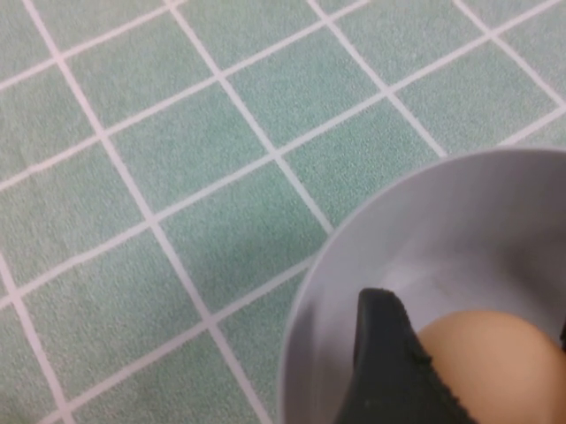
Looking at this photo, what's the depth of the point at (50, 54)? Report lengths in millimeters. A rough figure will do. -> About 224 millimeters.
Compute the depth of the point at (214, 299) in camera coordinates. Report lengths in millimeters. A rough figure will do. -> About 174 millimeters.
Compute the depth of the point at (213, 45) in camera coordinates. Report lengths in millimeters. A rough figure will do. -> About 220 millimeters.
